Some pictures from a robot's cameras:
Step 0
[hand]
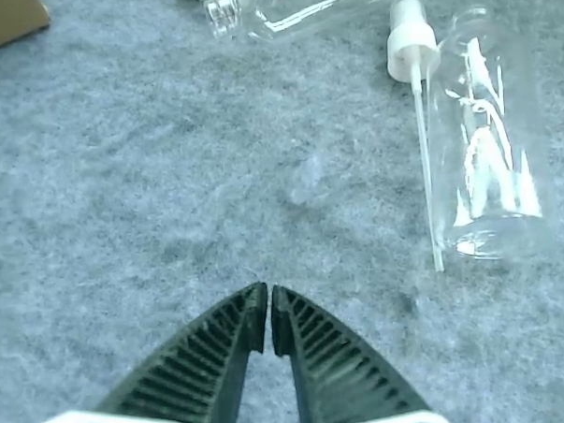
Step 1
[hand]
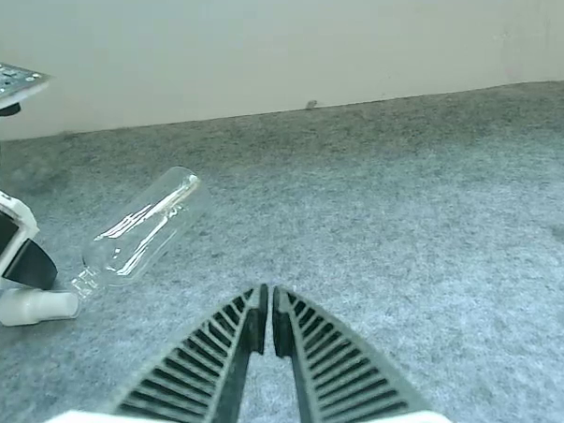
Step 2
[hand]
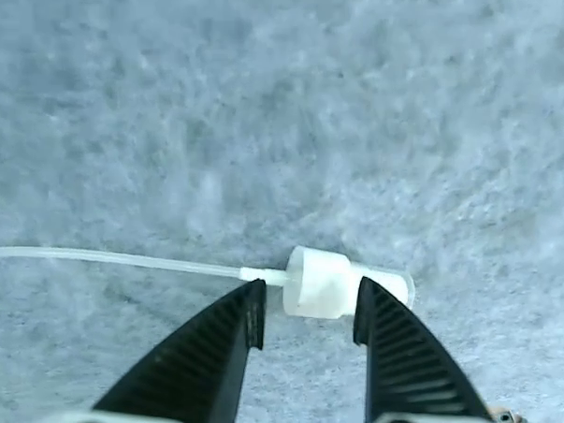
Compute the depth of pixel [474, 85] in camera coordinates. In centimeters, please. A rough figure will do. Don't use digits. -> eleven centimetres
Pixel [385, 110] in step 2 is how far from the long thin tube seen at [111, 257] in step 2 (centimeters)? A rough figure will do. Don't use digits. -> ten centimetres
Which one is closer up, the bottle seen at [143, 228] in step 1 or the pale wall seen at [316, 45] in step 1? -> the bottle
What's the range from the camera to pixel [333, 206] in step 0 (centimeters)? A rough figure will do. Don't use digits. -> eighteen centimetres
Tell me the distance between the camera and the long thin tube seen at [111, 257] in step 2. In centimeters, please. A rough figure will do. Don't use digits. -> fourteen centimetres
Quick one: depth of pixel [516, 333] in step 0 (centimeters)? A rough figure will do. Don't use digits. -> fifteen centimetres
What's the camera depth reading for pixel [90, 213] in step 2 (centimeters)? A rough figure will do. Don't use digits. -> thirteen centimetres
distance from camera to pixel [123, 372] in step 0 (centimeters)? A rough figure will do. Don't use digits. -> fifteen centimetres
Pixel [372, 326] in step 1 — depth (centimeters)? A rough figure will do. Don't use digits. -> twenty-three centimetres
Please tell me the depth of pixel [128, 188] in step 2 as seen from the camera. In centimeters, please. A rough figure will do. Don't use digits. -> twelve centimetres
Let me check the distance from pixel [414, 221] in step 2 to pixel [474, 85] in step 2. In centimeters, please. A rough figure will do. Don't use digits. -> five centimetres
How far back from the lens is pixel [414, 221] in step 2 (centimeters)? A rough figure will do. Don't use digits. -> fourteen centimetres
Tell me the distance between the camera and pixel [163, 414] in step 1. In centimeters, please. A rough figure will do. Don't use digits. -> eight centimetres
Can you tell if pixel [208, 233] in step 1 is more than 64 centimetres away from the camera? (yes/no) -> no
